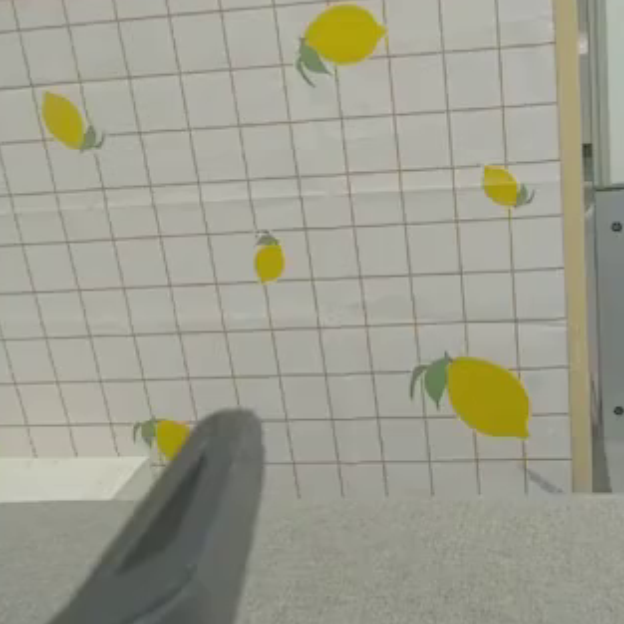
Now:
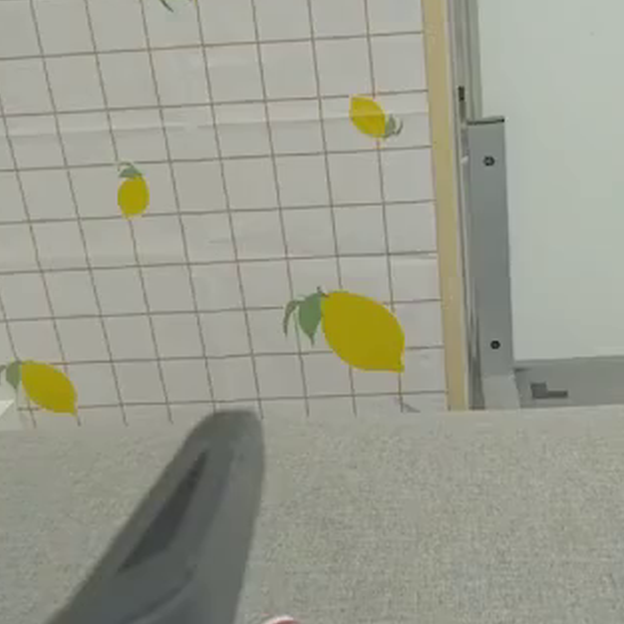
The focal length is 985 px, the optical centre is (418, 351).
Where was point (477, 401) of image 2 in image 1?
[600, 468]
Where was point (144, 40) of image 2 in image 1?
[285, 114]
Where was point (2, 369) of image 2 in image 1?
[139, 427]
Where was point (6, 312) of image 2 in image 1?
[145, 371]
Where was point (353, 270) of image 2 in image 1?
[482, 336]
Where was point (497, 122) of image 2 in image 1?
out of view
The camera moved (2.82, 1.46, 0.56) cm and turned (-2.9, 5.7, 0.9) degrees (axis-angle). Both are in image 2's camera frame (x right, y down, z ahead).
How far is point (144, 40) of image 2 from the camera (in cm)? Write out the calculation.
Match in image 1: (285, 114)
Lens distortion: small
Without the rotation = (285, 114) rotated by (2.9, -5.7, -0.9) degrees = (177, 58)
Shift in x = 177 − 144 = 33 px
Pixels from centre = 177 − 418 = -241 px
Depth = (focal length × move right − pixels from centre × move ahead) ÷ shift = (985 × 2.82 − (-241) × 0.56) ÷ 33 = (2777.7 − (-134.96)) ÷ 33 = 2912.66 ÷ 33 = 88.3 cm
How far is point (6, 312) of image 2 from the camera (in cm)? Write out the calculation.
Match in image 1: (145, 371)
Lens distortion: small
Without the rotation = (145, 371) rotated by (2.9, -5.7, -0.9) degrees = (36, 326)
Shift in x = 36 − 6 = 30 px
Pixels from centre = 36 − 418 = -382 px
Depth = (focal length × move right − pixels from centre × move ahead) ÷ shift = (985 × 2.82 − (-382) × 0.56) ÷ 30 = (2777.7 − (-213.92)) ÷ 30 = 2991.62 ÷ 30 = 99.7 cm
